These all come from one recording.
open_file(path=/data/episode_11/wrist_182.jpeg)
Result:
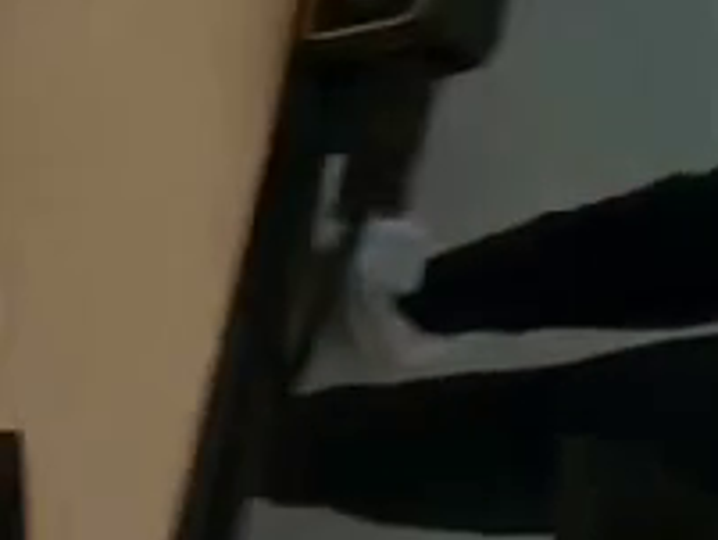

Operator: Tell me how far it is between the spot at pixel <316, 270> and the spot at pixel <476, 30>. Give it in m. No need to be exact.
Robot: About 0.07 m.
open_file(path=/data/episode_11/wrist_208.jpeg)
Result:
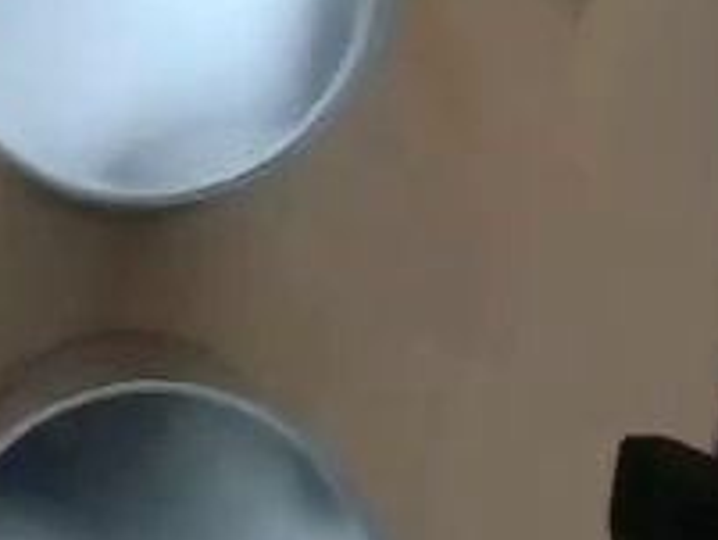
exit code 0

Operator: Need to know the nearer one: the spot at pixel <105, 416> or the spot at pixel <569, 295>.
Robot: The spot at pixel <105, 416>.
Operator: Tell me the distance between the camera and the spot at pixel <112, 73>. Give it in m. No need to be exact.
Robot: About 0.15 m.
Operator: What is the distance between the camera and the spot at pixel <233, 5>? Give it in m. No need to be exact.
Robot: About 0.16 m.
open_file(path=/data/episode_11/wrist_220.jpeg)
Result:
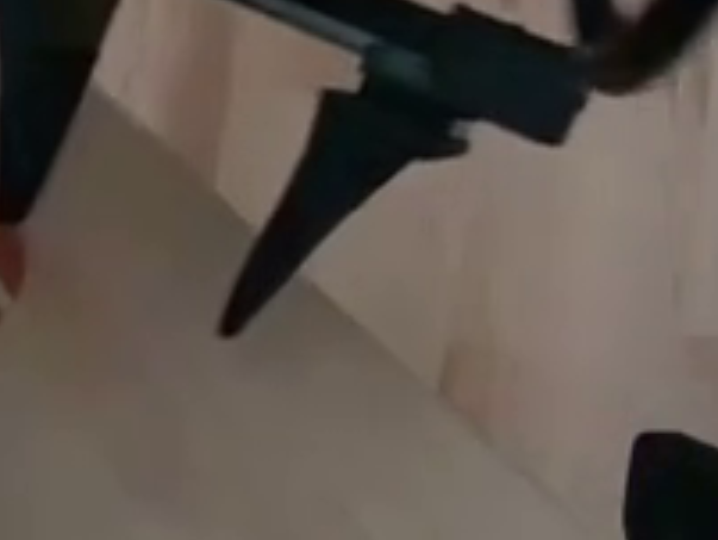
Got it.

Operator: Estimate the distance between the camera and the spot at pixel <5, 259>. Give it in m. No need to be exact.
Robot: About 0.32 m.
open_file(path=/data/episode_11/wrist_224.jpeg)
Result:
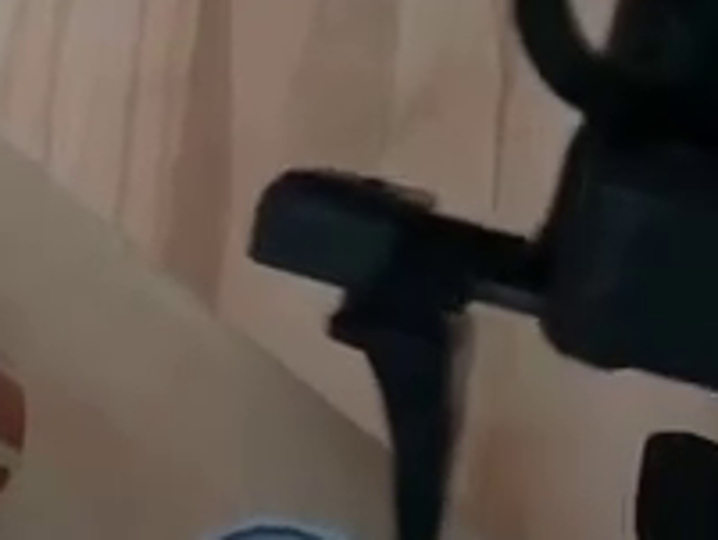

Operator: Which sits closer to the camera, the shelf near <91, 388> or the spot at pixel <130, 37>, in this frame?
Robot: The shelf near <91, 388>.
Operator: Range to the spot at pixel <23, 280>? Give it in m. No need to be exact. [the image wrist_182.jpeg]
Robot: About 0.26 m.
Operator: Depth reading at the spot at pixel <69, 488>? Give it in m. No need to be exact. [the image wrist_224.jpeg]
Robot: About 0.32 m.
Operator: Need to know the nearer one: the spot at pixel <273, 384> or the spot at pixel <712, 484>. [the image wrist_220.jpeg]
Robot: The spot at pixel <712, 484>.
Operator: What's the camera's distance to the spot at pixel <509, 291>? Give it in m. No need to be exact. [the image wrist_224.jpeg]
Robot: About 0.26 m.
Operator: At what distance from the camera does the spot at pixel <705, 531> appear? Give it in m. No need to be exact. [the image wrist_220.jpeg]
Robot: About 0.10 m.
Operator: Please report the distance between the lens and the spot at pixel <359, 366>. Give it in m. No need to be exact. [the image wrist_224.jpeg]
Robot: About 0.48 m.
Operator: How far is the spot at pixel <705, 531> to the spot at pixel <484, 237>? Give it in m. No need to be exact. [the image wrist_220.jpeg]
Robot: About 0.40 m.
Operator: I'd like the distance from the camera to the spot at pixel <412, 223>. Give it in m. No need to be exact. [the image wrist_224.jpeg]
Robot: About 0.25 m.
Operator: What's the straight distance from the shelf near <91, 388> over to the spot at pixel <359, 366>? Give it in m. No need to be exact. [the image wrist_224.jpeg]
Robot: About 0.17 m.
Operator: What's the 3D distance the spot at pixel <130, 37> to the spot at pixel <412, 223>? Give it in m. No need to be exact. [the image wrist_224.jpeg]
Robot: About 0.32 m.
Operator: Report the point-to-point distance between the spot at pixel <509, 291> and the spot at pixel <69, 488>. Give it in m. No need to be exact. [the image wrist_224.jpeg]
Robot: About 0.14 m.
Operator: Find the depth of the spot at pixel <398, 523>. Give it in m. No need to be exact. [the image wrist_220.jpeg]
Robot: About 0.31 m.
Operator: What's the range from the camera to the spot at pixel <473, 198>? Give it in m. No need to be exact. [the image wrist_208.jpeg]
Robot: About 0.27 m.
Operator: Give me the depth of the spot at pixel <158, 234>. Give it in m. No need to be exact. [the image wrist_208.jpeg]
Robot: About 0.25 m.
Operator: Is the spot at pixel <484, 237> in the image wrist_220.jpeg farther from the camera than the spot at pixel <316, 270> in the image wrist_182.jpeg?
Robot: Yes.
